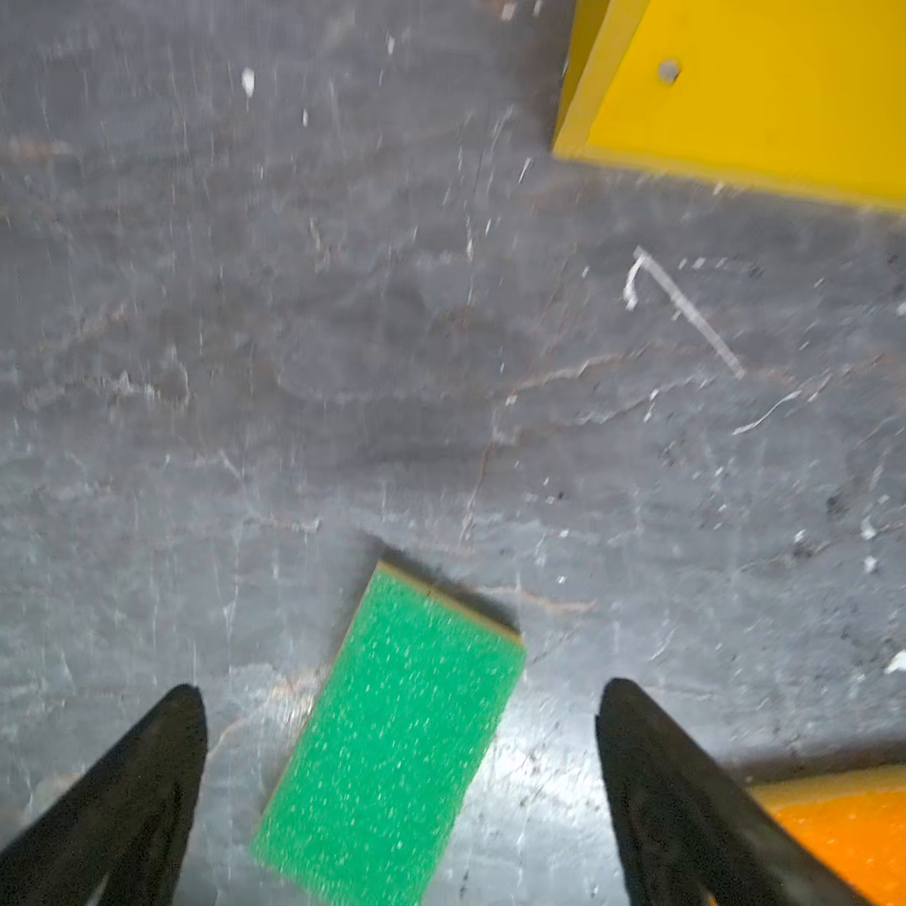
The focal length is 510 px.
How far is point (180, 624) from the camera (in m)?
0.228
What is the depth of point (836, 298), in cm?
22.6
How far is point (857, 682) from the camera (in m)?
0.212
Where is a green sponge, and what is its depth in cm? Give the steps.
Pixel: (365, 803)
Edge pixels: (313, 712), (468, 783)
Size in pixels = √((468 − 313)² + (783 − 712)²) = 170 px
Actual size ≈ 6.6 cm
Distance = focal length × actual size / size in pixels = 510 × 6.6 / 170 = 19.8 cm
